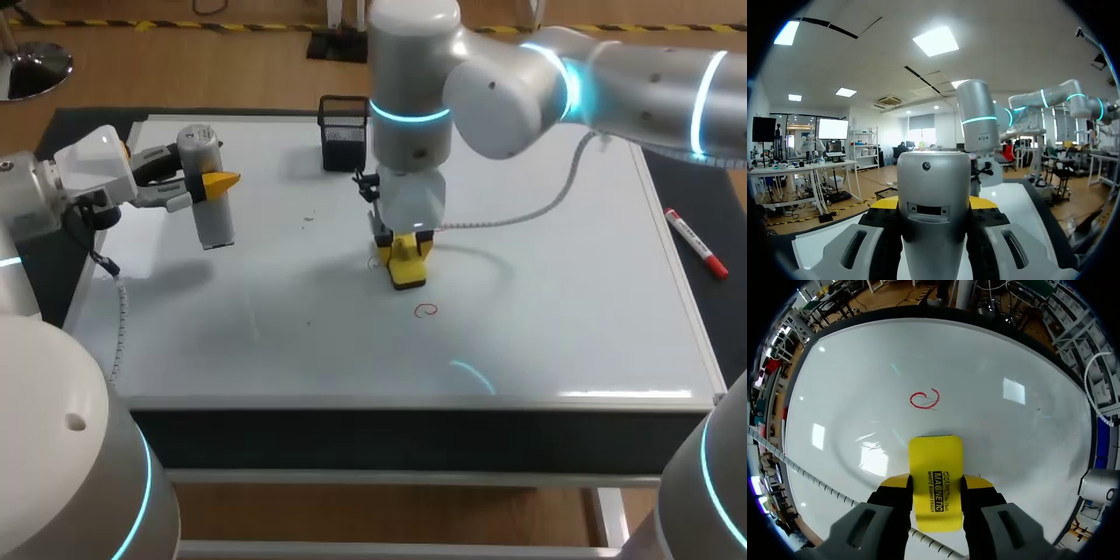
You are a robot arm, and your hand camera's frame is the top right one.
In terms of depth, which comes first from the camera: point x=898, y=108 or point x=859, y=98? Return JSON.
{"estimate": "point x=859, y=98"}
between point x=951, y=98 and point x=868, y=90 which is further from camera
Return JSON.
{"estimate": "point x=951, y=98"}
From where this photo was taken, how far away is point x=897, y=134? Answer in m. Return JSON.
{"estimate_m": 5.89}
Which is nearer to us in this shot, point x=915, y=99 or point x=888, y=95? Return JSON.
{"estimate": "point x=888, y=95"}
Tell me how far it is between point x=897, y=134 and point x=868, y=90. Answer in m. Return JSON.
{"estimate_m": 3.10}
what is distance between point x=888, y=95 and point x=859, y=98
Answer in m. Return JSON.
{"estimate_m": 1.09}
